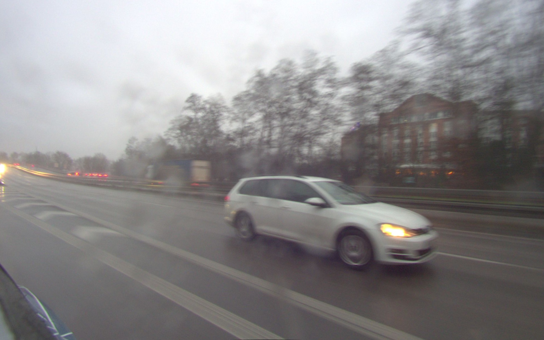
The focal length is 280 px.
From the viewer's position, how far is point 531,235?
5.67m

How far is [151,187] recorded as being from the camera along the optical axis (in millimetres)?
25239

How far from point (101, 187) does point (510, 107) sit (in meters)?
45.3

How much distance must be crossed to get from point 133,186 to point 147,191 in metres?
2.64

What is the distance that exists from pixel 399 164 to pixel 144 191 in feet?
90.8

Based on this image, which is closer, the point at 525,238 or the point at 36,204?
the point at 525,238

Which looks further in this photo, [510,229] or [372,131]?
[372,131]

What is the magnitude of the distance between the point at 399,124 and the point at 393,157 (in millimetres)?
4765

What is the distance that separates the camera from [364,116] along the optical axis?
34.0 metres

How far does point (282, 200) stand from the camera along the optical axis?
5.68 m

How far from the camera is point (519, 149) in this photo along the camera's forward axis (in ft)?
84.5

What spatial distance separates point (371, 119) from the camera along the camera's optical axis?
36.7 m

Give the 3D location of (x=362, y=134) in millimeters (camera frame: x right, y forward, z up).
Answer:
(11644, 34640, 4139)

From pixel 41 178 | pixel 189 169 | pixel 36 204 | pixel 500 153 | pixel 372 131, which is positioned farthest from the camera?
pixel 189 169

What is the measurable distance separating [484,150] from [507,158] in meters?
1.92

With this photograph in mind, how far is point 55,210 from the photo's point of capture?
11530 mm

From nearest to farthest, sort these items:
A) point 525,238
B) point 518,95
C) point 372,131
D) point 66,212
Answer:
point 525,238 < point 66,212 < point 518,95 < point 372,131

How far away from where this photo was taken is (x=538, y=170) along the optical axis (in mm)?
26538

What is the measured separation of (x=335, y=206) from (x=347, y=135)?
1109 inches

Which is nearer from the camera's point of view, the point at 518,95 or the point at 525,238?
the point at 525,238

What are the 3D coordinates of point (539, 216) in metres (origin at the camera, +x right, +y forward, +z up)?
(5.27, 5.47, -0.90)

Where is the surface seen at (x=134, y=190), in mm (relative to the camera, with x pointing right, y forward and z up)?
(-13599, 28775, -2134)

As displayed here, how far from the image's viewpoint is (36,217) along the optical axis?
9.63m
